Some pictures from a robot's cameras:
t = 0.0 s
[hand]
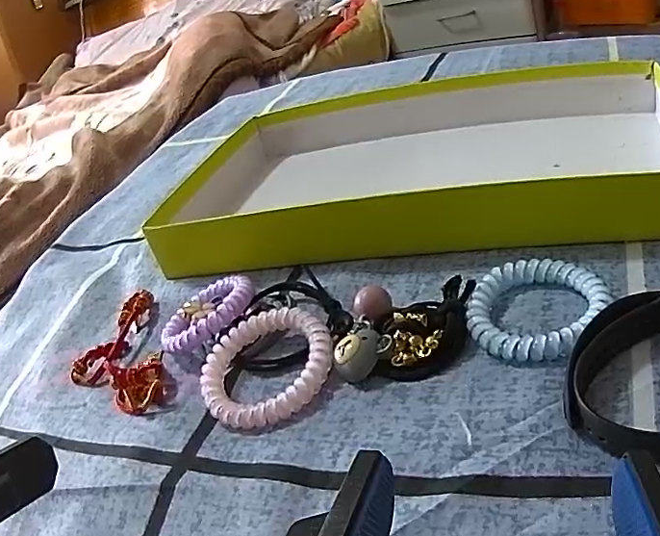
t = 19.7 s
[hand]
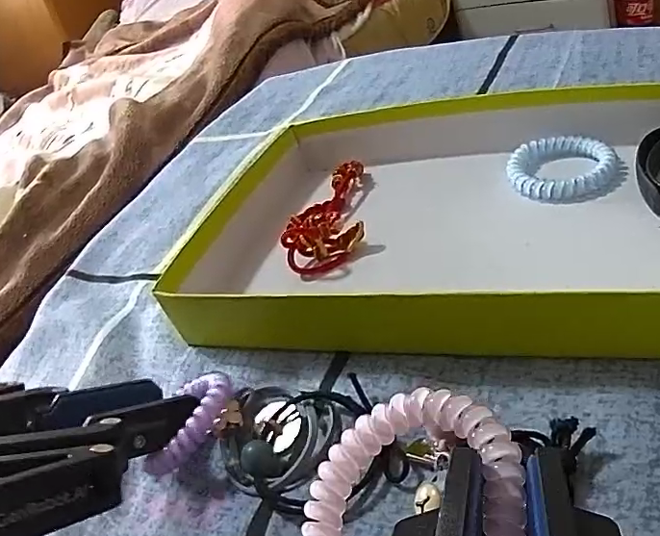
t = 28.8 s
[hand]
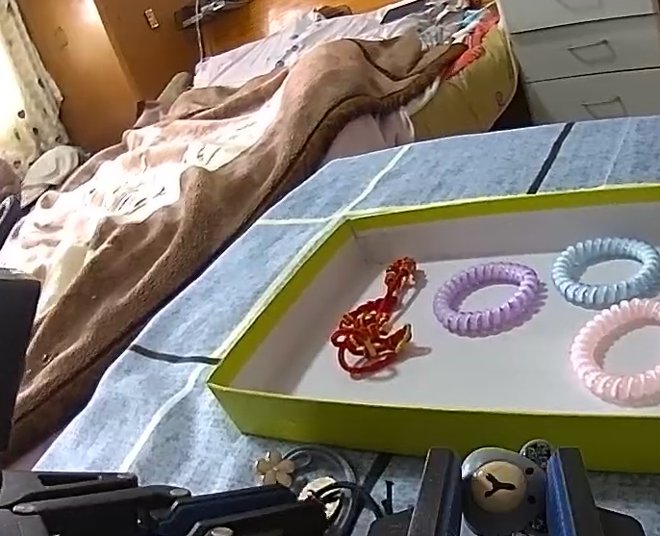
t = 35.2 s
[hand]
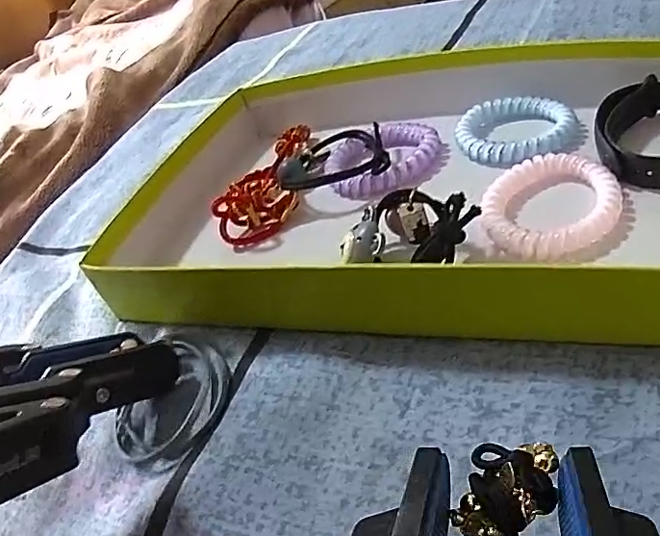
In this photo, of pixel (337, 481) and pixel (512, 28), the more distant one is pixel (512, 28).
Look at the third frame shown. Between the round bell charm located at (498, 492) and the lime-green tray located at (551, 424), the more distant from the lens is the lime-green tray.
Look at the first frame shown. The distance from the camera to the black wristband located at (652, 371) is 167 mm.
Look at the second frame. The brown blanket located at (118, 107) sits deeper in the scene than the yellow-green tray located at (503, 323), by 723 mm.
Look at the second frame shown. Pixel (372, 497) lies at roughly 178 mm from the camera.
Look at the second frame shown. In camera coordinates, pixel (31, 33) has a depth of 2125 mm.
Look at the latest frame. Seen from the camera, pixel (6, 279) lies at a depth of 344 mm.
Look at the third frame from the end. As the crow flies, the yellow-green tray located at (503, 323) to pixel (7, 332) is 562 mm.
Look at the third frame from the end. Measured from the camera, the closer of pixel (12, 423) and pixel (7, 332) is pixel (12, 423).
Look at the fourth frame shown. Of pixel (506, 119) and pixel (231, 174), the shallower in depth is pixel (506, 119).
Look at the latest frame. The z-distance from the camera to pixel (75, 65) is 1249 mm.
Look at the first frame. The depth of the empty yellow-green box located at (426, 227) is 251 mm.
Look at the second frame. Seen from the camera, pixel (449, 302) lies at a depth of 187 mm.
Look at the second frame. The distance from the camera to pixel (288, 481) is 193 mm.
